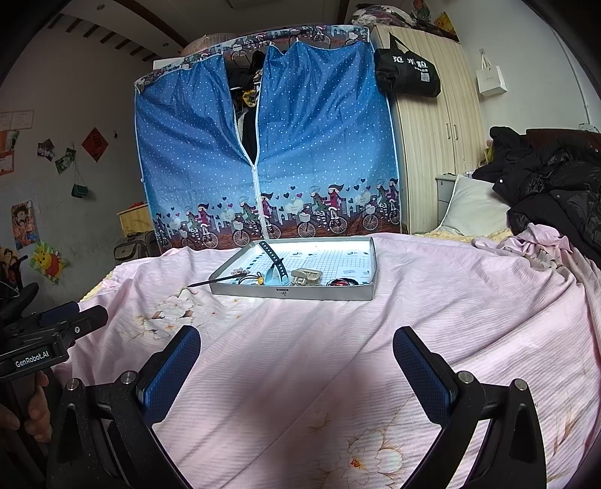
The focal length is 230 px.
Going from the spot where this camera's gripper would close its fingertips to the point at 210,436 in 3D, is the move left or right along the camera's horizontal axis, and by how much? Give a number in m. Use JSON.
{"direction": "left", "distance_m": 0.086}

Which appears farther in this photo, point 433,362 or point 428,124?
point 428,124

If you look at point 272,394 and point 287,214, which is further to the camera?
point 287,214

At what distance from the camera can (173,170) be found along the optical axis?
3.749 feet

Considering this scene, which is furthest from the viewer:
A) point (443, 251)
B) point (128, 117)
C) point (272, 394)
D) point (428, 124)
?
point (128, 117)

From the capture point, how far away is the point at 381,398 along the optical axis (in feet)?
0.633

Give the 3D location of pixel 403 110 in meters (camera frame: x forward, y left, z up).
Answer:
(1.005, -0.607, 0.858)

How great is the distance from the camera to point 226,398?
0.716 feet

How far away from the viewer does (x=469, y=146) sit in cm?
101.5

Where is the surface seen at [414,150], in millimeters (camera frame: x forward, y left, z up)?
(1090, -672, 638)

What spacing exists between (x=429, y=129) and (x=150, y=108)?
1.724m

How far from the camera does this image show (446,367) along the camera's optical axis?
2.60 inches

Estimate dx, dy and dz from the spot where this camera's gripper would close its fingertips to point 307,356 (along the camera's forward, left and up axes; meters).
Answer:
(0.152, -0.013, -0.086)

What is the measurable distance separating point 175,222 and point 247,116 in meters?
0.749

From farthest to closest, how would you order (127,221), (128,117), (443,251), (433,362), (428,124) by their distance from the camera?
(128,117) → (127,221) → (428,124) → (443,251) → (433,362)

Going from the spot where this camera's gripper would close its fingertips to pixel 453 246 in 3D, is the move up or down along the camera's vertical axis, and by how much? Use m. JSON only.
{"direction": "up", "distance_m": 0.072}

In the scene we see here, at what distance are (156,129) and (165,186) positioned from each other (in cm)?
39.7

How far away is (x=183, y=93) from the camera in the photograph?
37.83 inches

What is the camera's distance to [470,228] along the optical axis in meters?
0.659

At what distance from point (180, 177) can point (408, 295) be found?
129.6 centimetres

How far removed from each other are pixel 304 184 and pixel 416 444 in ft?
3.747

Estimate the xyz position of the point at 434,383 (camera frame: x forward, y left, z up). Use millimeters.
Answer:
(62, -48, -43)

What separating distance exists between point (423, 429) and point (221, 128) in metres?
1.355

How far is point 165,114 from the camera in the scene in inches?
40.46

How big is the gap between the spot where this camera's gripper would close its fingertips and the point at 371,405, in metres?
0.141

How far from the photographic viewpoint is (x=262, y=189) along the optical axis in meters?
1.153

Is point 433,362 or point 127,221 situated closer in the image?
point 433,362
